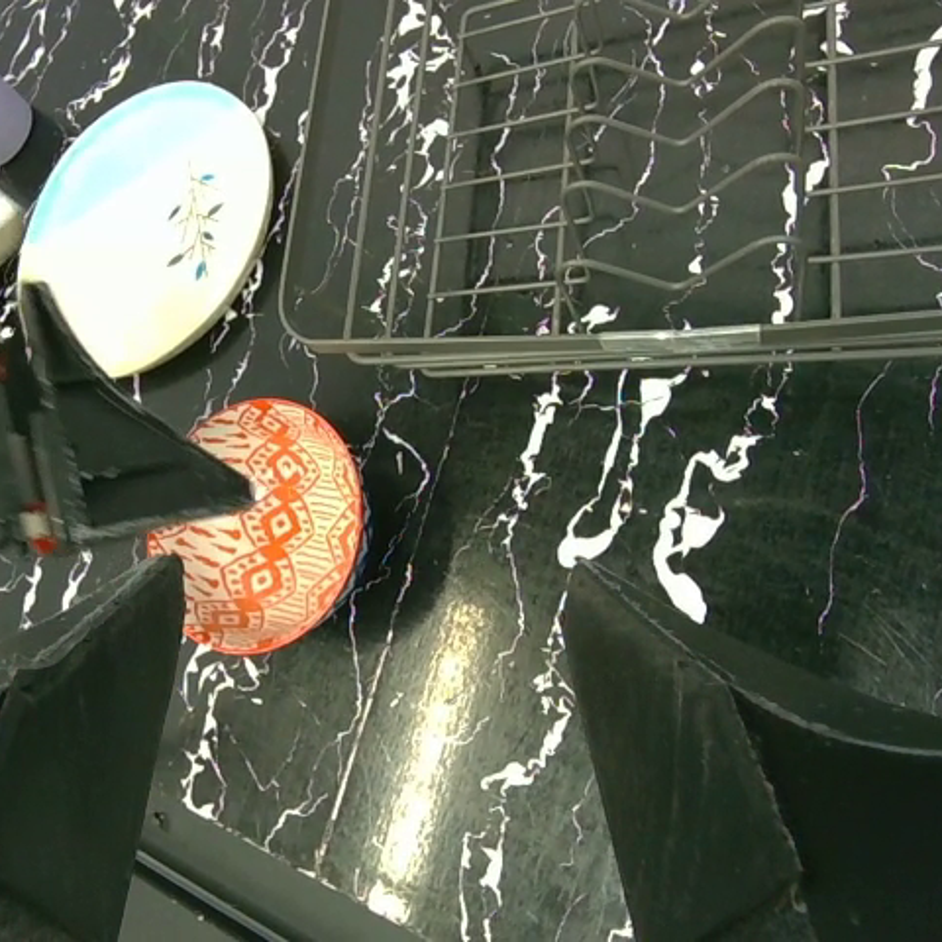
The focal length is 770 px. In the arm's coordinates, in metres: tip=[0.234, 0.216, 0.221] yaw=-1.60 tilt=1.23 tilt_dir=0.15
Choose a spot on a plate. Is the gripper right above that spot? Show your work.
Plate: at (146, 230)
Spot straight below the gripper: (593, 657)
Error right in the picture ≈ -0.255 m
Error up in the picture ≈ 0.281 m
Picture right, in the arm's axes = (cos(yaw), sin(yaw)) = (cos(-1.60), sin(-1.60)) = (-0.029, -1.000)
Picture up, in the arm's axes = (-sin(yaw), cos(yaw)) = (1.000, -0.029)
Move = error right × picture right + error up × picture up = -0.255 × (-0.029, -1.000) + 0.281 × (1.000, -0.029) = (0.288, 0.247) m
Target = tip + move = (0.234, 0.216) + (0.288, 0.247) = (0.522, 0.463) m
Distance to move = √(0.288² + 0.247²) = 0.379 m
Lined up (within 0.02 m)? 0.379 ≥ 0.02, so no
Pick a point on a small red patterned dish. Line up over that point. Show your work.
Small red patterned dish: at (269, 570)
Spot straight below the gripper: (593, 657)
Error right in the picture ≈ -0.120 m
Error up in the picture ≈ 0.038 m
Picture right, in the arm's axes = (cos(yaw), sin(yaw)) = (cos(-1.60), sin(-1.60)) = (-0.029, -1.000)
Picture up, in the arm's axes = (-sin(yaw), cos(yaw)) = (1.000, -0.029)
Move = error right × picture right + error up × picture up = -0.120 × (-0.029, -1.000) + 0.038 × (1.000, -0.029) = (0.041, 0.119) m
Target = tip + move = (0.234, 0.216) + (0.041, 0.119) = (0.275, 0.335) m
Distance to move = √(0.041² + 0.119²) = 0.126 m
Lined up to begin with (within 0.02 m)? 0.126 ≥ 0.02, so no
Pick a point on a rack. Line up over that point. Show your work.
Rack: at (595, 185)
Spot straight below the gripper: (593, 657)
Error right in the picture ≈ 0.025 m
Error up in the picture ≈ 0.220 m
Picture right, in the arm's axes = (cos(yaw), sin(yaw)) = (cos(-1.60), sin(-1.60)) = (-0.029, -1.000)
Picture up, in the arm's axes = (-sin(yaw), cos(yaw)) = (1.000, -0.029)
Move = error right × picture right + error up × picture up = 0.025 × (-0.029, -1.000) + 0.220 × (1.000, -0.029) = (0.219, -0.031) m
Target = tip + move = (0.234, 0.216) + (0.219, -0.031) = (0.453, 0.185) m
Distance to move = √(0.219² + (-0.031)²) = 0.221 m
Lined up to begin with (within 0.02 m)? 0.221 ≥ 0.02, so no
